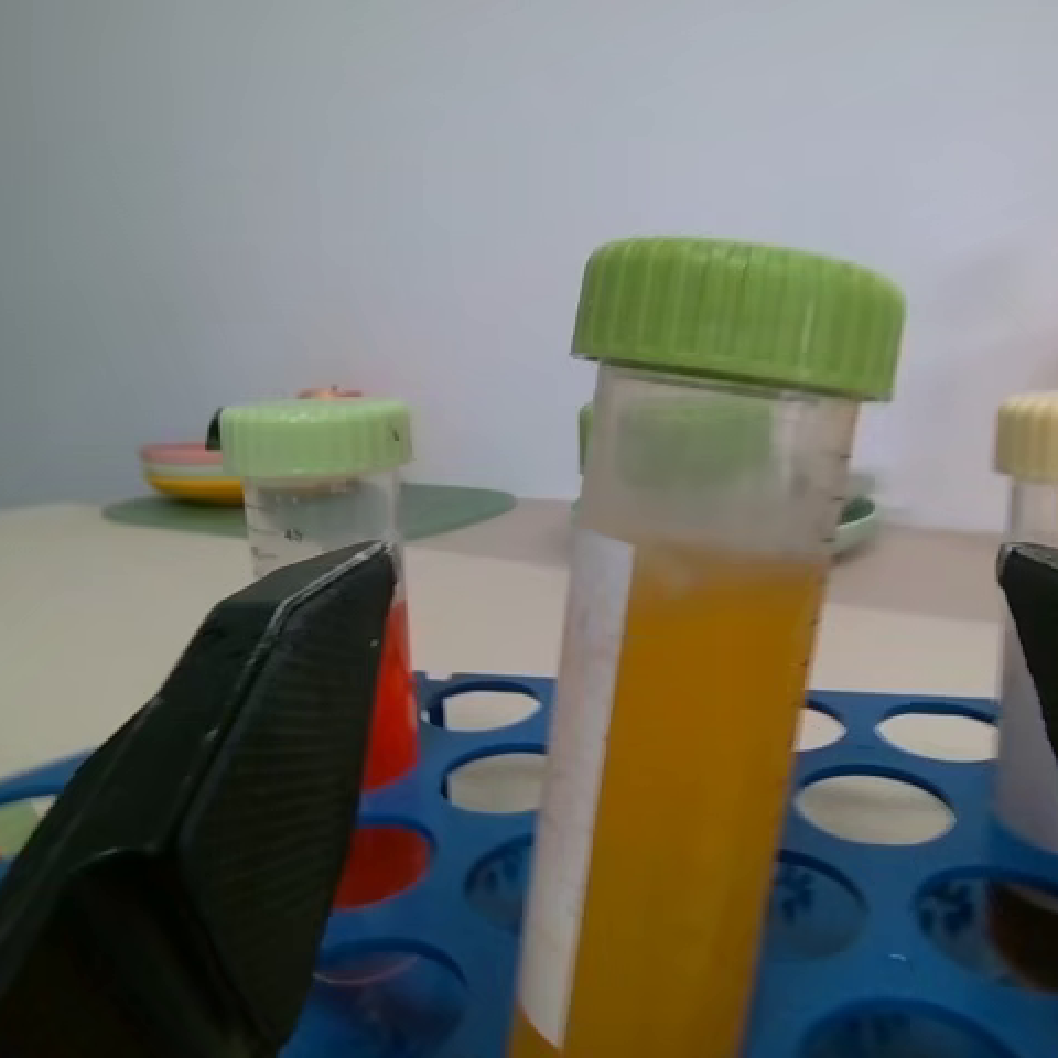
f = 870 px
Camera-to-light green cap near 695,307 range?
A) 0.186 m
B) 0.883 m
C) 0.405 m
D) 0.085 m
D
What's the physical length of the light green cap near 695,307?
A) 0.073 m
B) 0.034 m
B
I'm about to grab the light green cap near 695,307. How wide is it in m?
0.013 m
